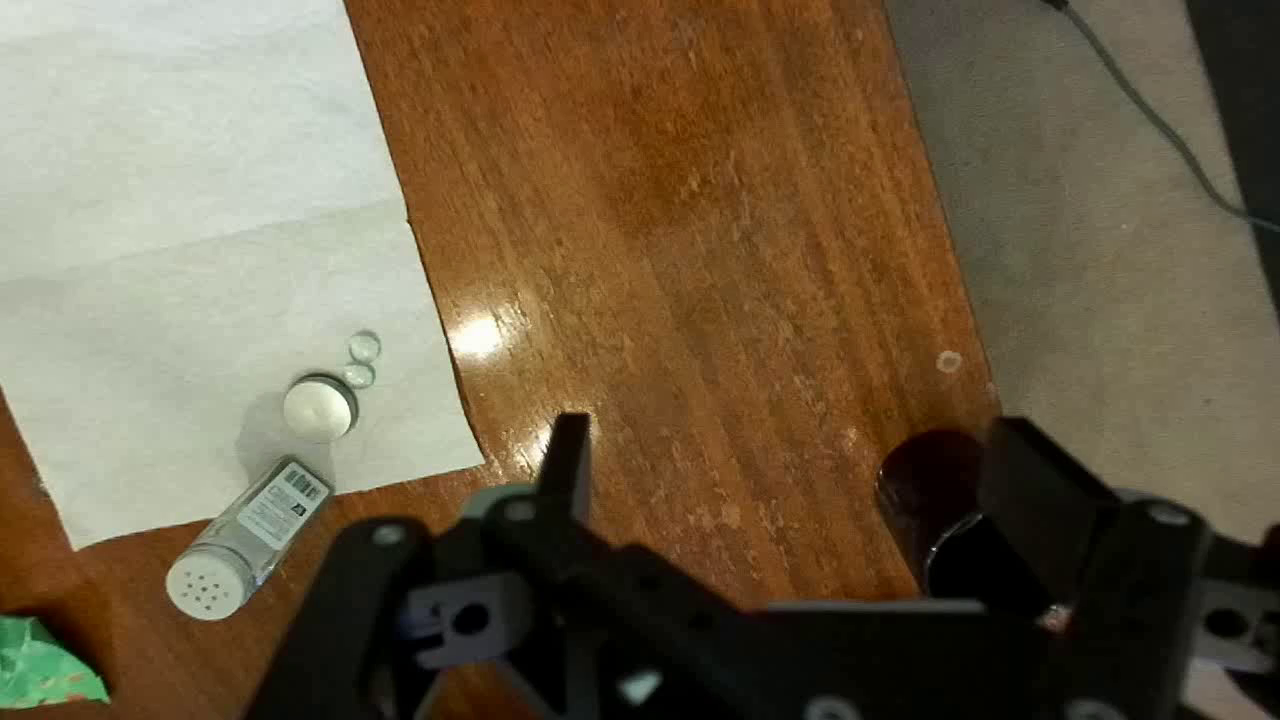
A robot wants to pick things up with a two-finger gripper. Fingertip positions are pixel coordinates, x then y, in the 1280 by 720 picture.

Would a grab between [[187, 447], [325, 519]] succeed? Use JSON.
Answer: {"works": false, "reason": "misses"}

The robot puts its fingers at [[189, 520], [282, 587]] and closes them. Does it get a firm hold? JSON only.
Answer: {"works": true}

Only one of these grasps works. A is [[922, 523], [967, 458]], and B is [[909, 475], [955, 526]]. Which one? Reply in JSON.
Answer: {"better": "B", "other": "finger_hits_object"}

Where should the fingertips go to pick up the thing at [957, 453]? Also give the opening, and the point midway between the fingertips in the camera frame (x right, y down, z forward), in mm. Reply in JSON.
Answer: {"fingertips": [[873, 571], [981, 463]], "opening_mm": 87, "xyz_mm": [159, 89, 418]}

